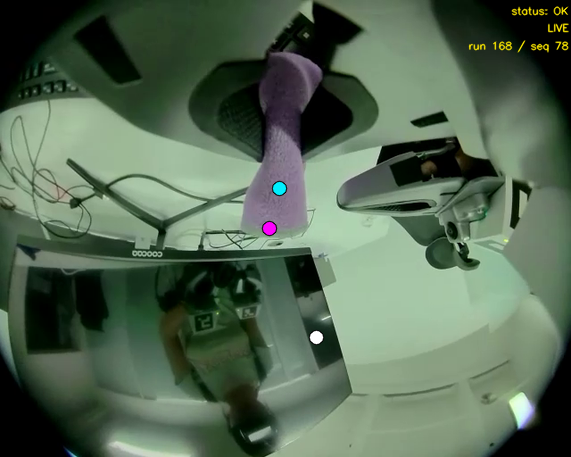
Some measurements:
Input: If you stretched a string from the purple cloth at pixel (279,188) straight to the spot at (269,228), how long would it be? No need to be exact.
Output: 3 centimetres
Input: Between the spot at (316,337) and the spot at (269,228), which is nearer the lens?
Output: The spot at (269,228)
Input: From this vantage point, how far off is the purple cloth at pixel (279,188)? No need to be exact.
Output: 9 centimetres
